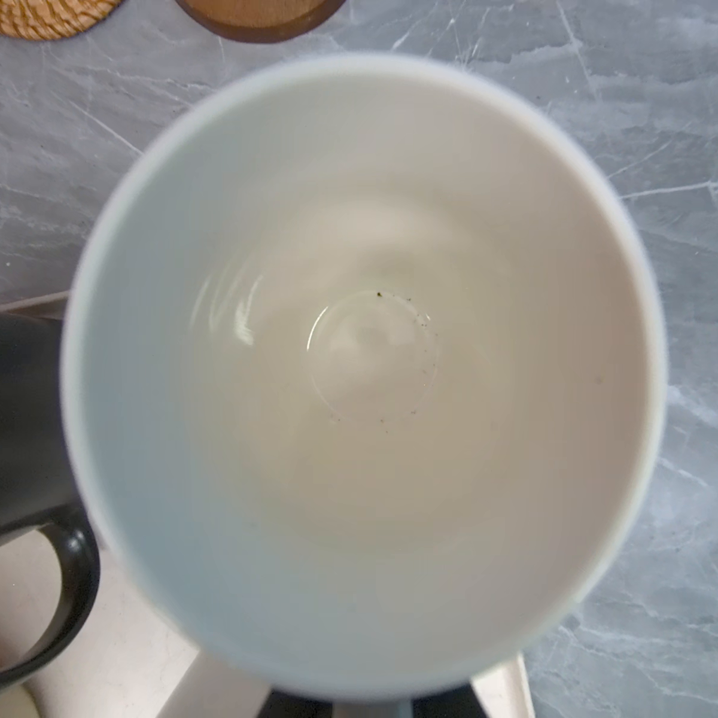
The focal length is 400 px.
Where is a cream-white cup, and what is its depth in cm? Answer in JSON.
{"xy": [365, 619], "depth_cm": 6.6}
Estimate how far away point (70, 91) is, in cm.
20.1
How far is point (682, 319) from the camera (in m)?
0.198
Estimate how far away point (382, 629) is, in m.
0.064
